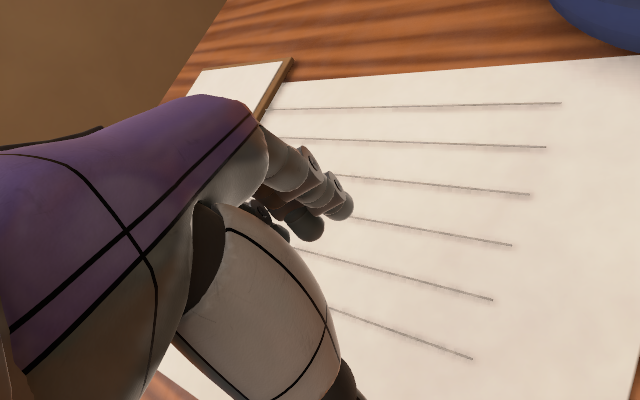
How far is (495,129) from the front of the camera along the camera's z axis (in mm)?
442

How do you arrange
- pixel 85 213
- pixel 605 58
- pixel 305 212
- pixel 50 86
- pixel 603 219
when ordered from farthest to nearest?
pixel 50 86 → pixel 605 58 → pixel 603 219 → pixel 305 212 → pixel 85 213

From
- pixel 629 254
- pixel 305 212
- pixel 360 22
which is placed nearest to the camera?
pixel 305 212

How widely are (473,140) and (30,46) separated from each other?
1.576 m

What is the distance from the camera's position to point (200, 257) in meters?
0.087

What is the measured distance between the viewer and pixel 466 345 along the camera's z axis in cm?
35.6

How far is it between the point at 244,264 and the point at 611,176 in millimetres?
353

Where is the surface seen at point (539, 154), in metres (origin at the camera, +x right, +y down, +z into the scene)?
(0.179, -0.037, 0.403)

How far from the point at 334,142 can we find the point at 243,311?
482mm

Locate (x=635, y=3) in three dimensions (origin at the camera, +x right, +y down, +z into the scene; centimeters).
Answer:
(23.1, -14.4, 36.2)

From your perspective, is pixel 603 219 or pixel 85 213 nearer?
pixel 85 213

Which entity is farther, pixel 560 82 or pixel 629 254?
pixel 560 82

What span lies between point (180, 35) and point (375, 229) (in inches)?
66.75

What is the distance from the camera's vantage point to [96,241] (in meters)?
0.066

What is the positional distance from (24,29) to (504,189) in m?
1.636

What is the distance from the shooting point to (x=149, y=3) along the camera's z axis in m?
1.805

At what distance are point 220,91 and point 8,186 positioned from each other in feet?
2.402

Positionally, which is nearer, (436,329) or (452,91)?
(436,329)

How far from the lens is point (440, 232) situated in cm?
41.4

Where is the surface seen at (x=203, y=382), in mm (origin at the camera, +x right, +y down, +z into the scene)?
(-114, 178, 484)

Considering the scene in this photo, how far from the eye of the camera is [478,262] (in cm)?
38.4

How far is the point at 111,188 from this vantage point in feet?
0.238

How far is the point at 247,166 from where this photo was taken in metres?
0.117
